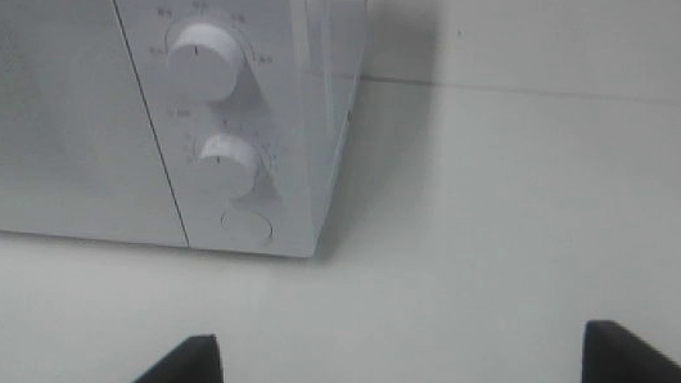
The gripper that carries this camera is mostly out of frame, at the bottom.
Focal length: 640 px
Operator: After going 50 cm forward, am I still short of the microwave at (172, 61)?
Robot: no
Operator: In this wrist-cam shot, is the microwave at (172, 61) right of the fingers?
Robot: no
